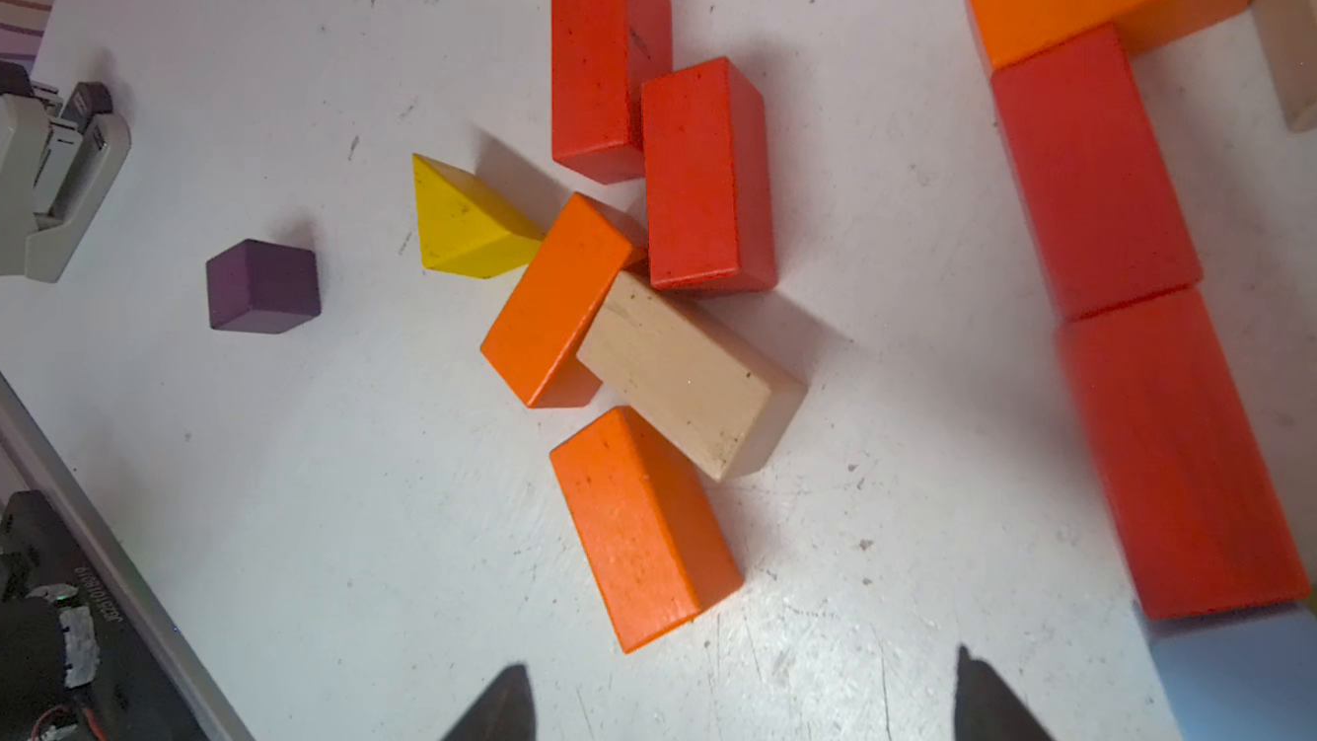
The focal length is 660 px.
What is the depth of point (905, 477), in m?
0.19
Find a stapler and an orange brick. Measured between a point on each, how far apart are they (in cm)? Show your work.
Stapler: pixel (44, 166), depth: about 35.9 cm
Orange brick: pixel (557, 299), depth: about 20.8 cm
Gap across the image: about 33.1 cm
Depth gap = 35.9 - 20.8 = 15.1 cm
Straight-line distance = sqrt(gap across the image^2 + depth gap^2) = sqrt(33.1^2 + 15.1^2) = 36.4 cm
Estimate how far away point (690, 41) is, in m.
0.23
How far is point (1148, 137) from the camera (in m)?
0.14
